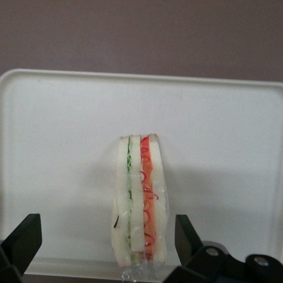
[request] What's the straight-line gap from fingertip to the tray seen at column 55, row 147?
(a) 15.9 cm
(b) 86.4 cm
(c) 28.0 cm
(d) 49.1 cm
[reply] a
